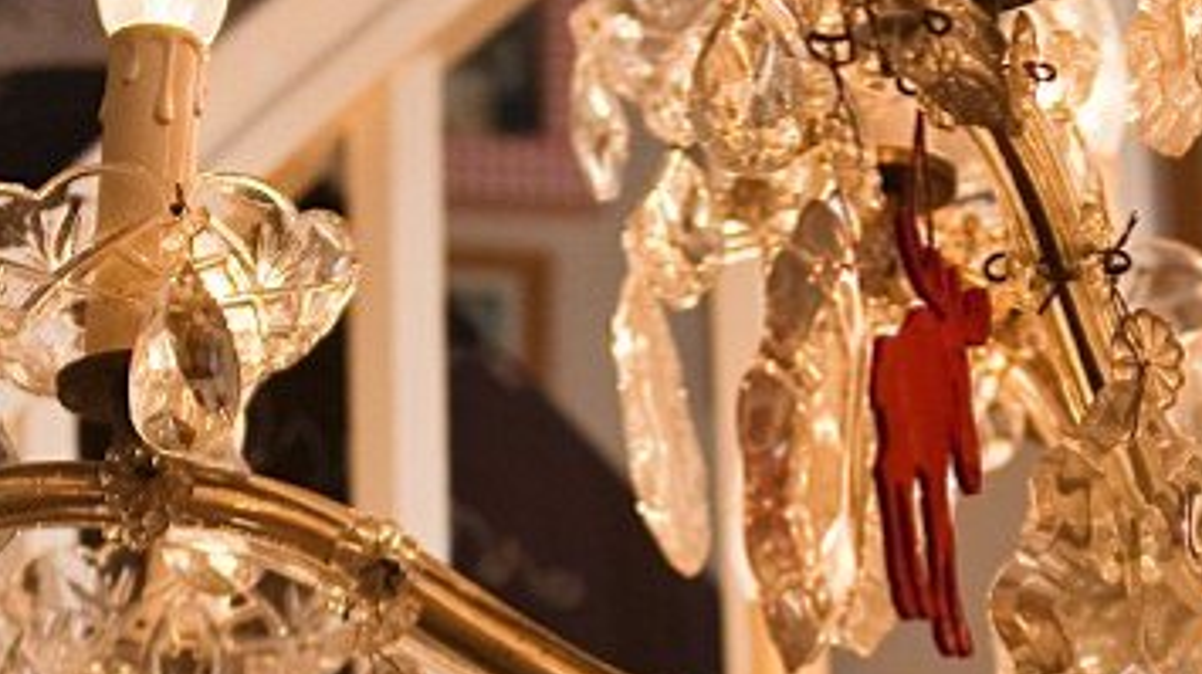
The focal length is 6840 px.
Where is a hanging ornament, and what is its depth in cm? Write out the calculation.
Location: (926, 421)
Endpoints: (915, 133), (942, 651)
Size in pixels = √((942 − 915)² + (651 − 133)²) = 519 px
True size ≈ 10.7 cm
Depth = focal length × true size ÷ size in pixels = 6840 × 10.7 ÷ 519 = 141.0 cm
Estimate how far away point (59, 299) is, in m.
1.46
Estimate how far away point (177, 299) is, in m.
1.45
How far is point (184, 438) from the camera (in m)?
1.44
